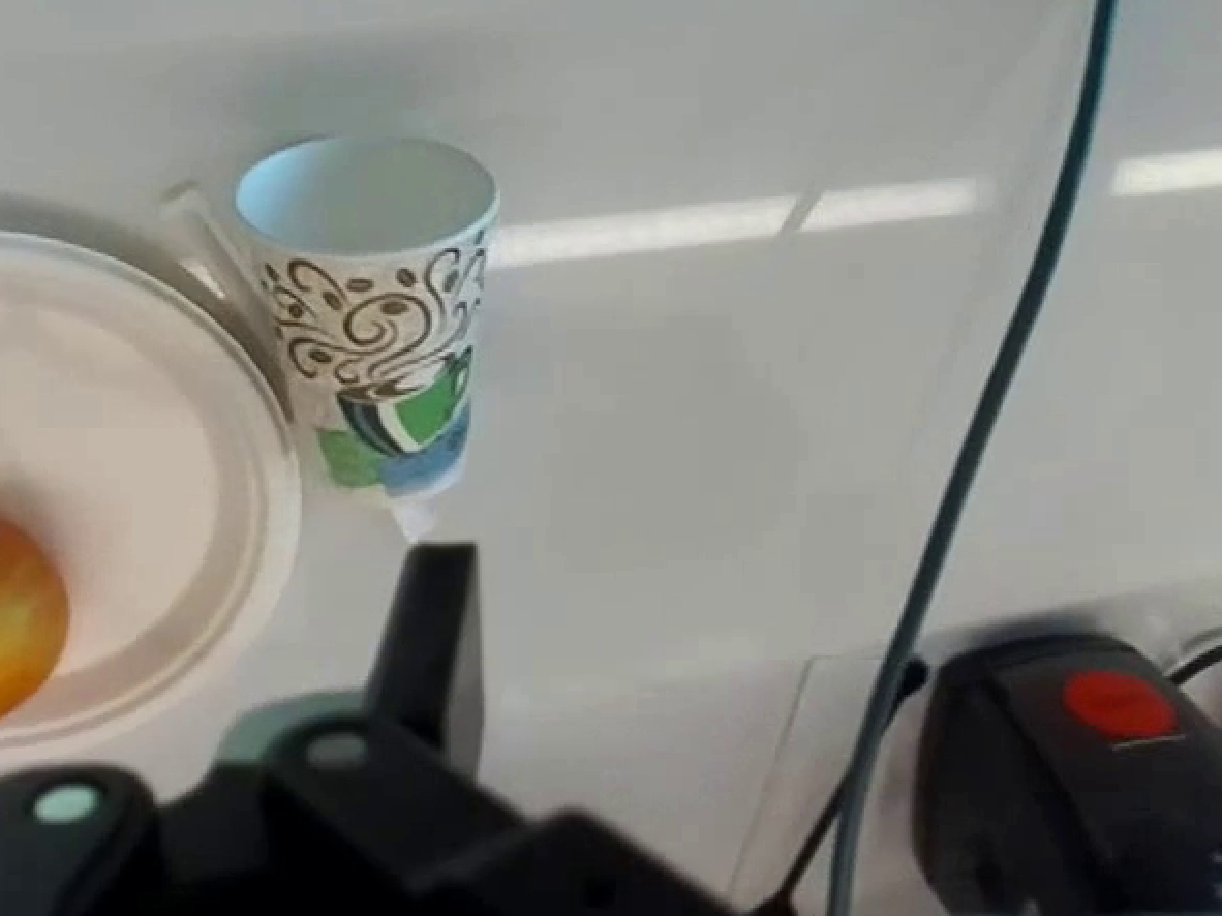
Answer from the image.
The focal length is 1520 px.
For the cup at (364,211), the width is 2.8 in.
The longest visible dimension of the cup at (364,211) is 4.8 in.
The cup at (364,211) has a depth from the camera of 20.3 in.
